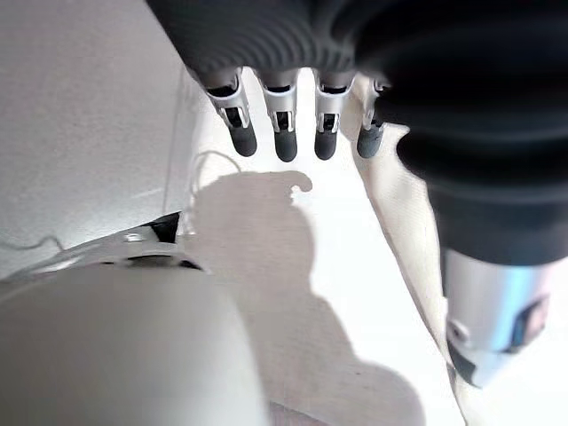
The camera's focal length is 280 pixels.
> Depth of point (246,372) from the viewer?
(A) 14.7 cm
(B) 30.9 cm
A
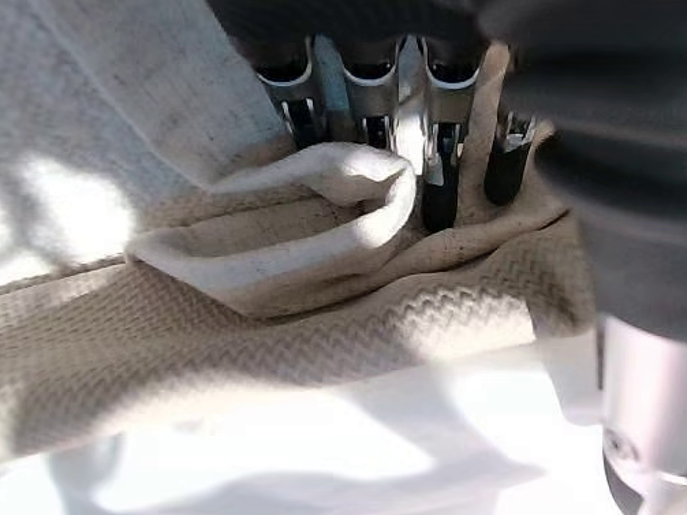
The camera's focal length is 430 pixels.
> Depth of point (548,144) from the viewer?
(A) 3.2 cm
(B) 12.8 cm
(C) 6.4 cm
C
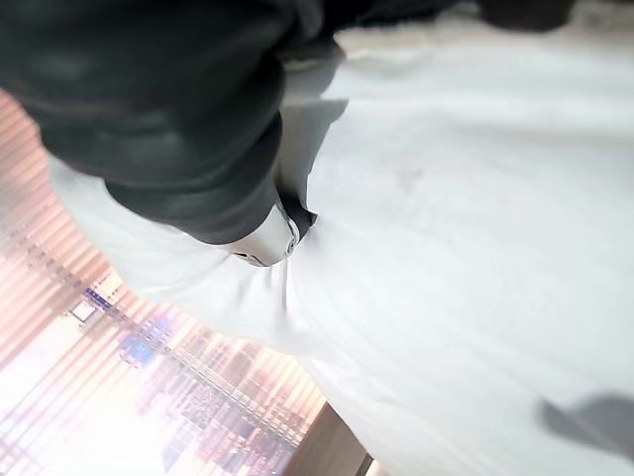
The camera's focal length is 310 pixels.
> Depth of point (105,210) from the viewer?
(A) 11.1 cm
(B) 4.5 cm
(C) 2.9 cm
(D) 7.1 cm
A
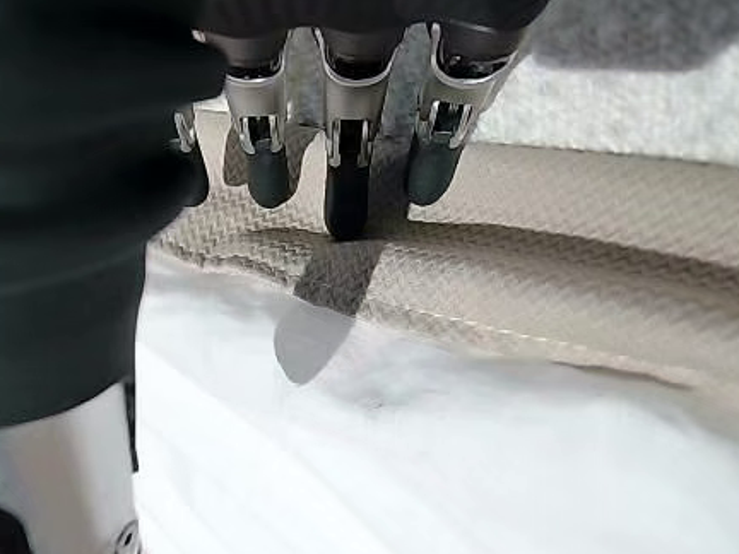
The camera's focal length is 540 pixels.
> Depth of point (59,443) from the viewer?
(A) 5.7 cm
(B) 17.1 cm
(C) 9.8 cm
A
